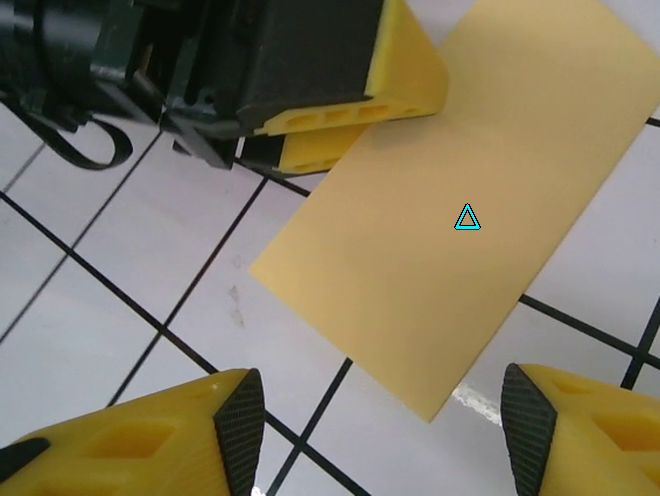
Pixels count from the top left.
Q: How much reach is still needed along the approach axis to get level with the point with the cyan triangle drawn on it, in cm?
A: approximately 10.6 centimeters
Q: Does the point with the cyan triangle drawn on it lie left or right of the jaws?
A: right
